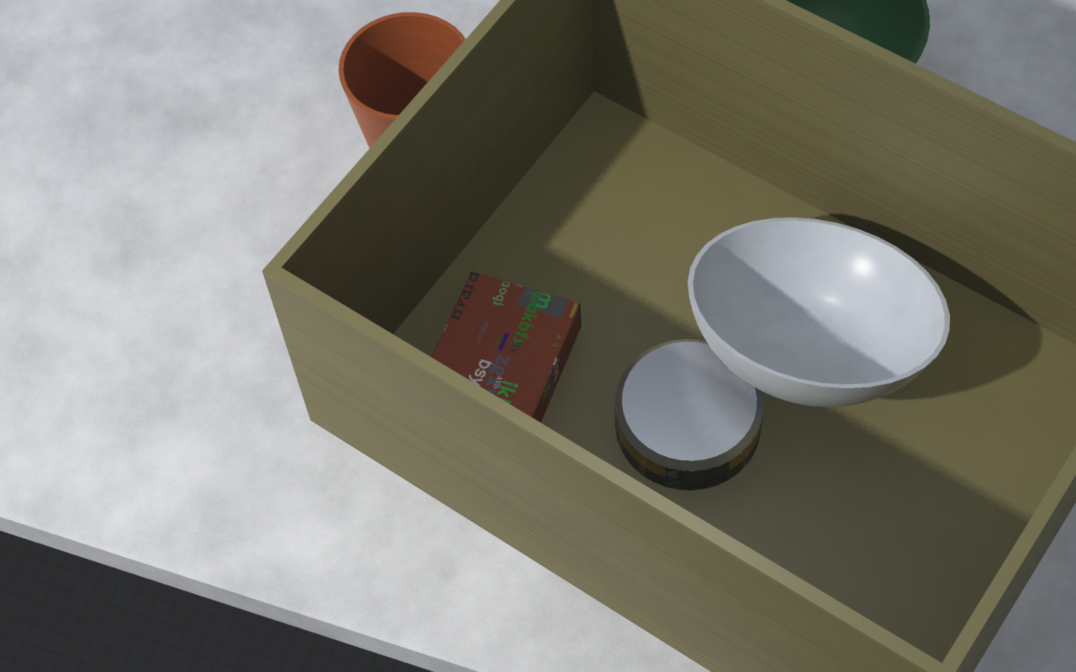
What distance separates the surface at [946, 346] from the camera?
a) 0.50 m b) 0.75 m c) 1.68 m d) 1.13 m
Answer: d
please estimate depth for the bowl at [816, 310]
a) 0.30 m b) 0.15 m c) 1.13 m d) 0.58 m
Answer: c
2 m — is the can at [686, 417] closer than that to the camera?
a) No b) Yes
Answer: b
